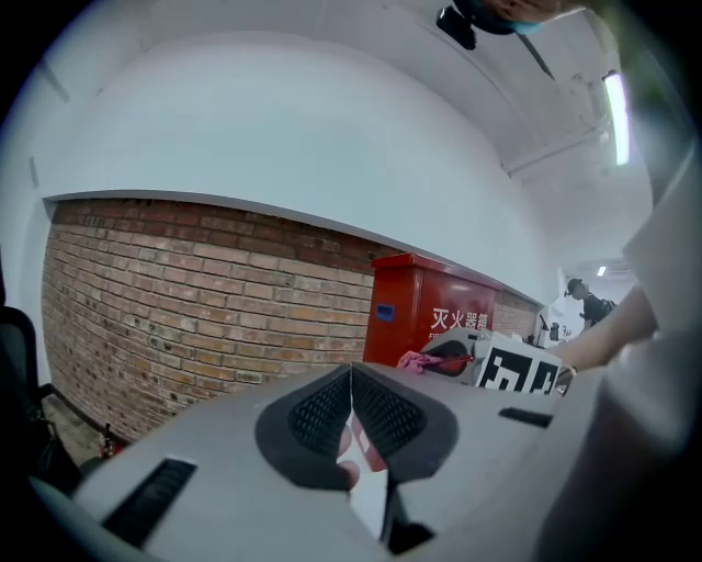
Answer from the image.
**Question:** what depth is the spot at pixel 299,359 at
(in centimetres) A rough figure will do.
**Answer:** 63 cm

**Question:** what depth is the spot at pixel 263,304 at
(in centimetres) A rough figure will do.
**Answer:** 59 cm

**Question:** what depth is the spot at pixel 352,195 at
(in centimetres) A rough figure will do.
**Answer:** 59 cm

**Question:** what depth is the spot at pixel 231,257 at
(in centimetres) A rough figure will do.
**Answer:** 56 cm

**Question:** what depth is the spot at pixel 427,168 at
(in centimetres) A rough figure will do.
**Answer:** 74 cm

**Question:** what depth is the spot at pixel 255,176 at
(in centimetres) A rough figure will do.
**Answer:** 47 cm

